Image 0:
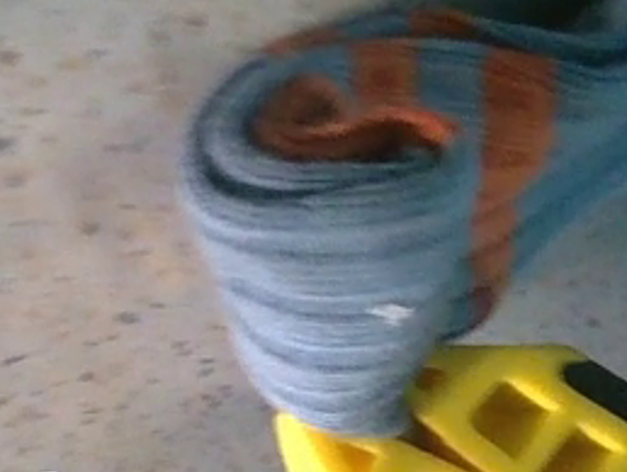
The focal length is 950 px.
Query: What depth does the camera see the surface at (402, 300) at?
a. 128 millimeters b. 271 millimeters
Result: a
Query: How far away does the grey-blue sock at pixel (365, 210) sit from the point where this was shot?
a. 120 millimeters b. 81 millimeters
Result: a
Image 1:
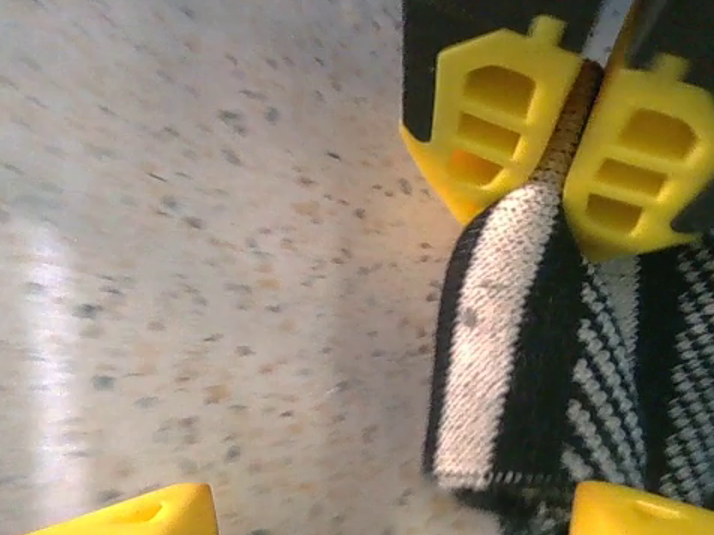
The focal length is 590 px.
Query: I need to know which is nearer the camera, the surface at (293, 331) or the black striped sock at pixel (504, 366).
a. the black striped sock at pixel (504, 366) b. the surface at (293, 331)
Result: a
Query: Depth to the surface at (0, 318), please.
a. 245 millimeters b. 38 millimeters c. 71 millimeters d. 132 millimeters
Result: d
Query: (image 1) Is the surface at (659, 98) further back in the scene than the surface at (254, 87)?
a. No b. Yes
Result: a
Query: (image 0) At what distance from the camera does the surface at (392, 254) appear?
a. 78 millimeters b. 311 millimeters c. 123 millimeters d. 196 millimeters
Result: c
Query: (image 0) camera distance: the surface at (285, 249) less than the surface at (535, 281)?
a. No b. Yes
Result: b
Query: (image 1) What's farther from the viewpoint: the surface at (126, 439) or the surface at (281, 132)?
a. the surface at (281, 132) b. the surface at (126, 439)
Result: a
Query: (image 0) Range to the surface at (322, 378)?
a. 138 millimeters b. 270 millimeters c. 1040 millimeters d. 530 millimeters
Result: a
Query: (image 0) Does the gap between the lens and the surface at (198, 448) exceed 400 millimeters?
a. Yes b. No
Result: b
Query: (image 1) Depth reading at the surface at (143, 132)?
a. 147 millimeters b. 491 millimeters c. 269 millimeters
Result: a
